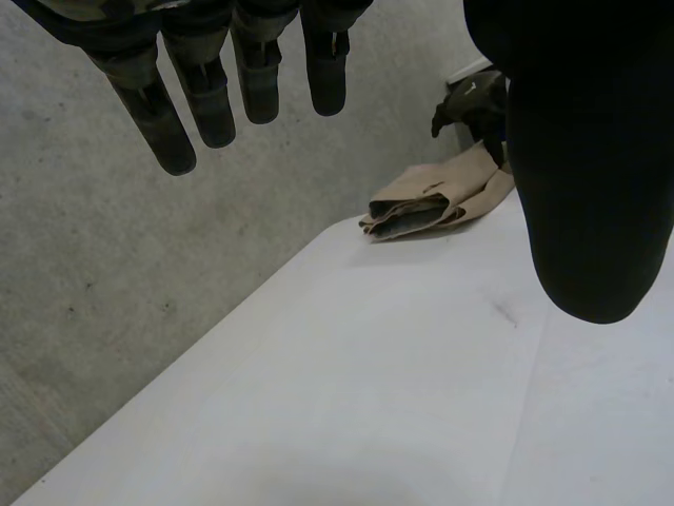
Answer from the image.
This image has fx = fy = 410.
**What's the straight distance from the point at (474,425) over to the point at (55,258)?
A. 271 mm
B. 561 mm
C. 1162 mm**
B.

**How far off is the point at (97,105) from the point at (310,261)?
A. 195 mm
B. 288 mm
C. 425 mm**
C.

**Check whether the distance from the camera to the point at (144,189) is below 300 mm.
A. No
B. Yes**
A.

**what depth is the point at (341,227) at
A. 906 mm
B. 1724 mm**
A.

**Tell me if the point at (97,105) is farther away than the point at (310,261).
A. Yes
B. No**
B.

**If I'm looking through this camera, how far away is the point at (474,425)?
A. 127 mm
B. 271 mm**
B.

